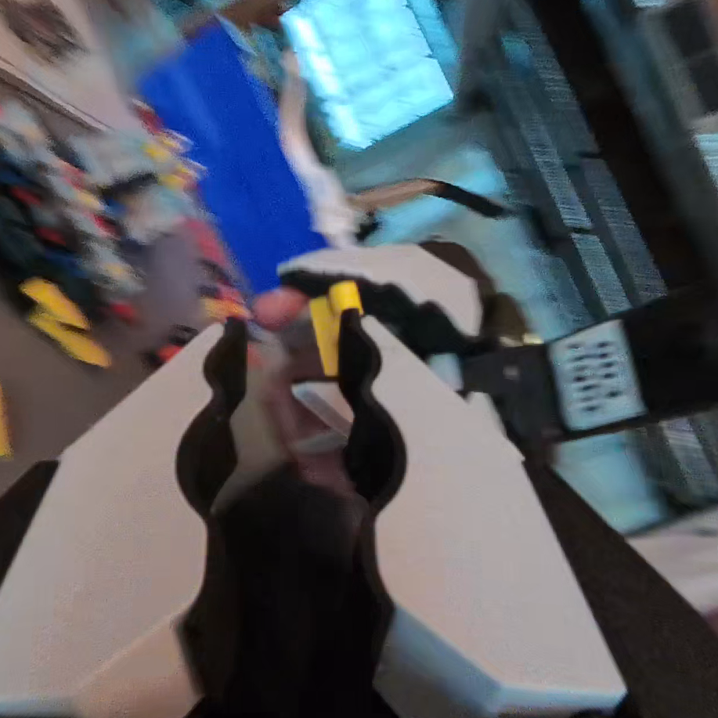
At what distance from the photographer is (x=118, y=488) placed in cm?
8.6

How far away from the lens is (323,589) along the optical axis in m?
0.369

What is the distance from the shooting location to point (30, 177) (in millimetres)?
237

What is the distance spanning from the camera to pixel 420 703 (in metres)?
0.069

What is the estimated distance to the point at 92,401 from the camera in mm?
256

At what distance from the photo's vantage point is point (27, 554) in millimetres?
74

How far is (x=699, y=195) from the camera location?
3826mm

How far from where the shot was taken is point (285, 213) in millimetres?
644
